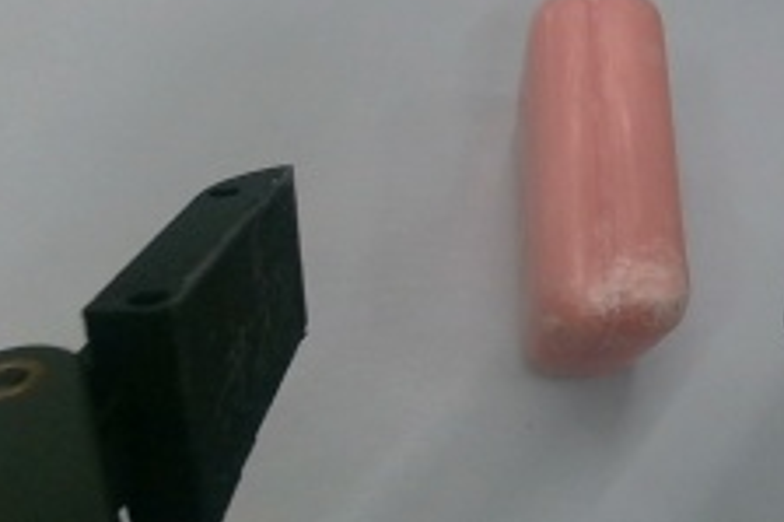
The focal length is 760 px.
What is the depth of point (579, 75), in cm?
15.9
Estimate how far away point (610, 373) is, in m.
0.186
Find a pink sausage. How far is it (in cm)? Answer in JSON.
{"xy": [600, 187], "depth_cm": 14.9}
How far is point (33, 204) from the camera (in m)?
0.199
